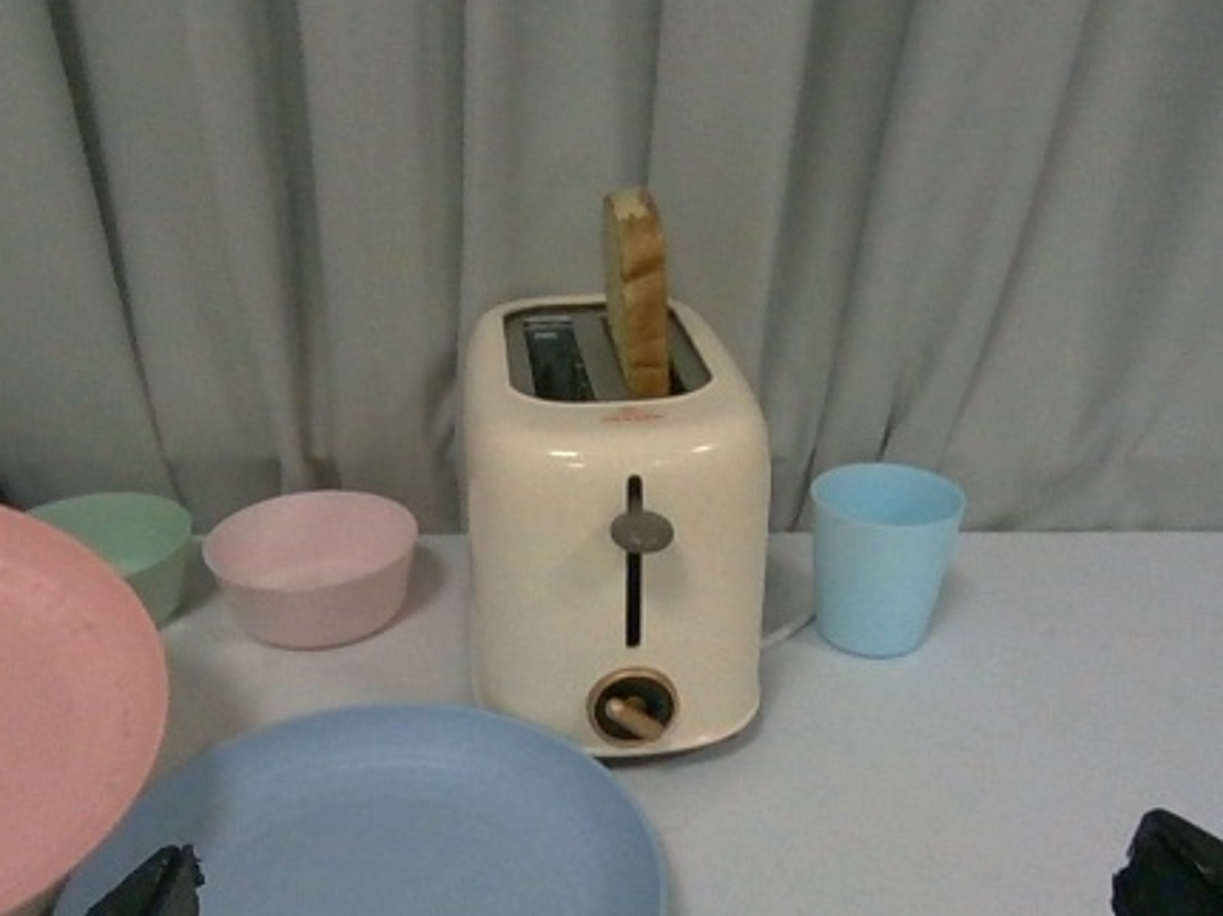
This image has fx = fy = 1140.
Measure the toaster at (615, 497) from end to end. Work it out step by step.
Actual span ≈ 18.2 cm
Edges: (615, 357), (615, 755)
Span in the image = 755 - 357 = 398 px
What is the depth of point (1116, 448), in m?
0.671
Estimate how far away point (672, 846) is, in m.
0.476
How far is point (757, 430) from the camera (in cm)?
46.4
